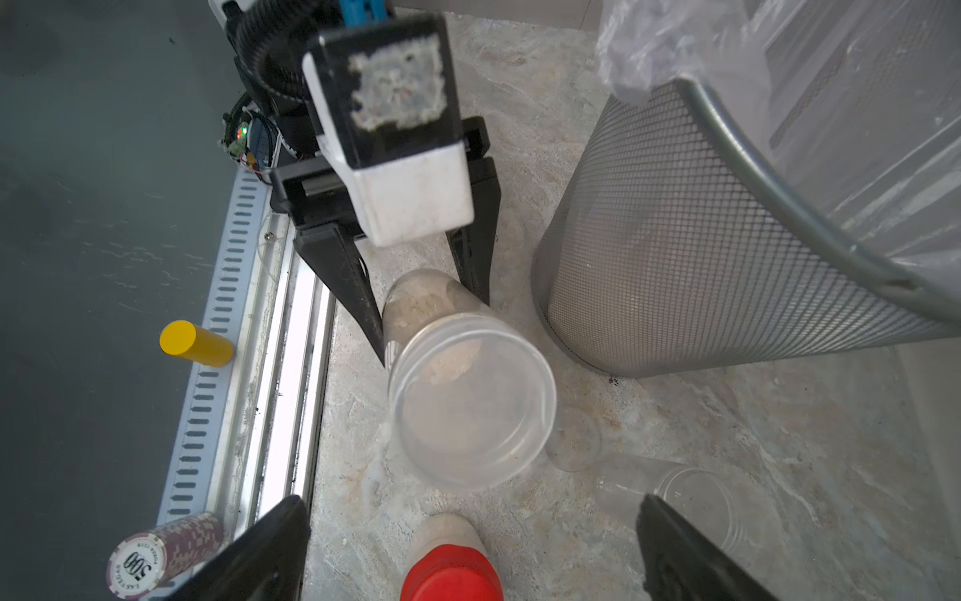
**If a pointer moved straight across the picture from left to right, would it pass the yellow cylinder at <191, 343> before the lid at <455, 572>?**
Yes.

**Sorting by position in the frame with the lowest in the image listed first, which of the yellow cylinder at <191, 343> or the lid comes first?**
The lid.

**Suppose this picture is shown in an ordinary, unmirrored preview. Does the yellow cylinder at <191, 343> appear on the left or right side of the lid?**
Left.

